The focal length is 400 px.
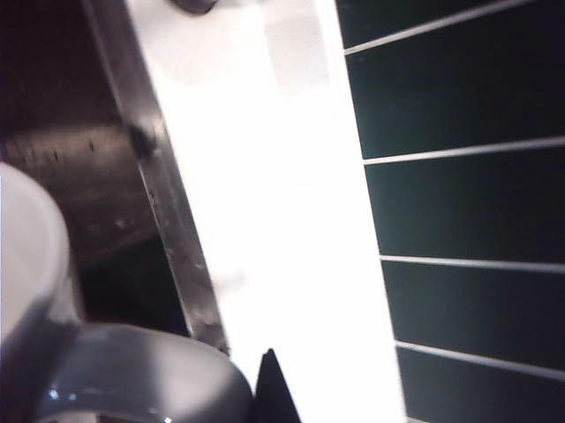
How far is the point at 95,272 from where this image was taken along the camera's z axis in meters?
0.237

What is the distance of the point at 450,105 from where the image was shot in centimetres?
24.9

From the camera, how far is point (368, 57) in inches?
10.66

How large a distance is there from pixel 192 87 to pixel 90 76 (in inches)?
2.51

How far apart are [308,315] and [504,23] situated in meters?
0.243

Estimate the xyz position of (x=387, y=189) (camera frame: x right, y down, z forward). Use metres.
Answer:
(0.071, -0.014, 0.283)

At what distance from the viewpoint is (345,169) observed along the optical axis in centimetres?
29.3

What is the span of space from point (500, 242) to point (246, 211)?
165 mm

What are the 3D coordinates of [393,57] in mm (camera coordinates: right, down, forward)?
(68, -99, 261)

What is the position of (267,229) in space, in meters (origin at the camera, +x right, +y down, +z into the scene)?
(-0.015, 0.014, 0.297)

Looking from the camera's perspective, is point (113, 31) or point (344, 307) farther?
point (344, 307)

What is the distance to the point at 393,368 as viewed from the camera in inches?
13.04

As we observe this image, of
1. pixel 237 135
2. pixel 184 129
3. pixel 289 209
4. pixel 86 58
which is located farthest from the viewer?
pixel 289 209

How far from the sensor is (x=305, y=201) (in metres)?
0.317

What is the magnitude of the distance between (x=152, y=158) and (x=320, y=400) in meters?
0.254

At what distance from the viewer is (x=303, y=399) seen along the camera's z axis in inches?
12.94

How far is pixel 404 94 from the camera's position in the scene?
264 mm

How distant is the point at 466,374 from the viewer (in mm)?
296

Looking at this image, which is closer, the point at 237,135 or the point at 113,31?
the point at 113,31

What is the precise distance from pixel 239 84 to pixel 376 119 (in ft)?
0.321

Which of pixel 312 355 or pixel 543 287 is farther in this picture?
pixel 312 355

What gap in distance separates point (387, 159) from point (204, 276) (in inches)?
5.74

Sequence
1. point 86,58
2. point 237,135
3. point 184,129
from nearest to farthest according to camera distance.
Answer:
point 86,58 → point 184,129 → point 237,135
